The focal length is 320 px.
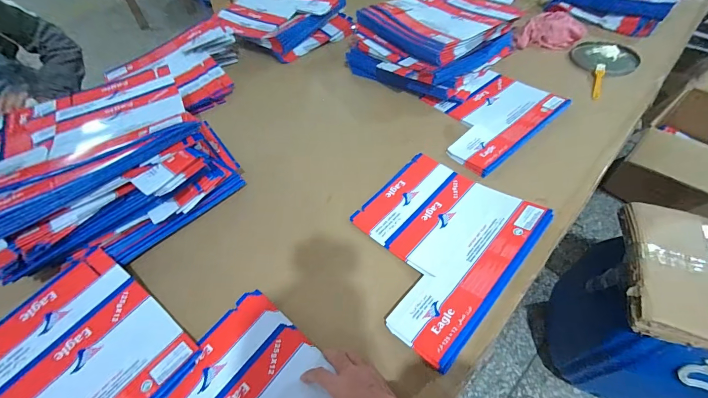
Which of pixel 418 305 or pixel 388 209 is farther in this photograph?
pixel 388 209

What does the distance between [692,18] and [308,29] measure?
1259mm

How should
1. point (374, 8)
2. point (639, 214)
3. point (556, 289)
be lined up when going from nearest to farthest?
point (639, 214) → point (374, 8) → point (556, 289)

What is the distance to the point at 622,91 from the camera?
0.85 metres

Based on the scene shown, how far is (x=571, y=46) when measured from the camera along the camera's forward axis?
1.01m

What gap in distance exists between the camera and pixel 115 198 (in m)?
0.57

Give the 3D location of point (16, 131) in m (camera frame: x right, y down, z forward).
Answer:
(-0.693, -0.138, 0.661)

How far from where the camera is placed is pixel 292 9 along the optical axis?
3.665 feet

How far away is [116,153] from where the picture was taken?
56.0 cm

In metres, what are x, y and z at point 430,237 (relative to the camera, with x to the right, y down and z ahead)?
(0.143, 0.073, 0.605)

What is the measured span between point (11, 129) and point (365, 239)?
0.76 m

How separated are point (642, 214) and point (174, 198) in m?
1.09

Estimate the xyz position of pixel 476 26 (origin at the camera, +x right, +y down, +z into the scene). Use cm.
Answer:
(31.7, -44.6, 83.4)

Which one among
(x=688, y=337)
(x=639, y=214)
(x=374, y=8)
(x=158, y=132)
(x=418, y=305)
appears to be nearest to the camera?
(x=418, y=305)

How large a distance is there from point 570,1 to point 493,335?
123.7 centimetres

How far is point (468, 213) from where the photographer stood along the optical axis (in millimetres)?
631

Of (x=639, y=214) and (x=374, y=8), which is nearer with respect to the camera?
(x=639, y=214)

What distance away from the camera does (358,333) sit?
517mm

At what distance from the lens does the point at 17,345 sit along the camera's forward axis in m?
0.52

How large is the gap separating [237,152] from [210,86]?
336 mm

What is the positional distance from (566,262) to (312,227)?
1.23 m

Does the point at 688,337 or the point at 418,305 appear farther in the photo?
the point at 688,337

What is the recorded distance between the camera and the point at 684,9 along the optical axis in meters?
1.03
